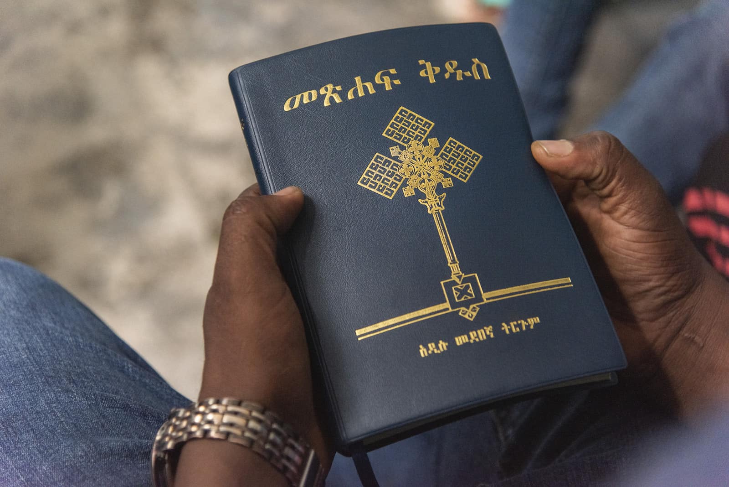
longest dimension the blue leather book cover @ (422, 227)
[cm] 20.1 cm
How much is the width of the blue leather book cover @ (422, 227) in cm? 14.2 cm
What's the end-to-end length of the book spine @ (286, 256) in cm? 19.9 cm
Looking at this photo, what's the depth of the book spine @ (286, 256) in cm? 38.4 cm
